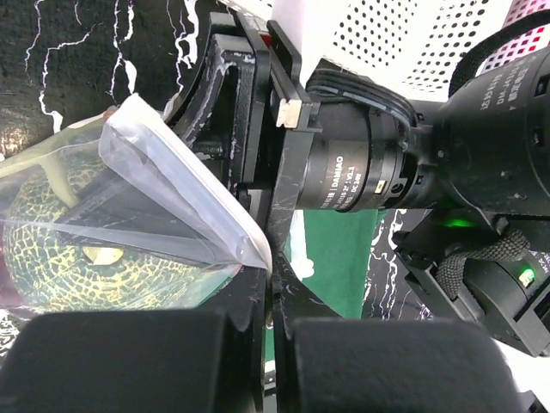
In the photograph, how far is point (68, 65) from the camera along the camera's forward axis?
0.881 feet

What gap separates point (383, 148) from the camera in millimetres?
143

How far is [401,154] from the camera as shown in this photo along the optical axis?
0.15 m

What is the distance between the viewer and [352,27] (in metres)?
0.36

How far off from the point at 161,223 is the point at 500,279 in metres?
0.17

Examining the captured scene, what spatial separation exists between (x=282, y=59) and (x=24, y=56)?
249mm

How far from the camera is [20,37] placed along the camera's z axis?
25.1 cm

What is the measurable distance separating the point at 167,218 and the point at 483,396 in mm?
135

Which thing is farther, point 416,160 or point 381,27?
point 381,27

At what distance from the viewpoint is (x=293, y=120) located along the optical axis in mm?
103

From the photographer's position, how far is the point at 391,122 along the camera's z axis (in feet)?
0.48

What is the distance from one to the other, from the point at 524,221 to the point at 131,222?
0.17 meters

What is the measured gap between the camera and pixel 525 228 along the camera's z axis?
14.1 cm

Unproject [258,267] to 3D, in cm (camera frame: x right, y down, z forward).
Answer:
(-0.6, 2.0, 11.5)

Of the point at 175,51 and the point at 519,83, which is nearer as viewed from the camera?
the point at 519,83

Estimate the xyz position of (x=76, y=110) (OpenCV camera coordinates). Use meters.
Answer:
(-0.169, -0.084, 0.280)

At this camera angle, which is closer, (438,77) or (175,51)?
(175,51)

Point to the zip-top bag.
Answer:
(173, 198)
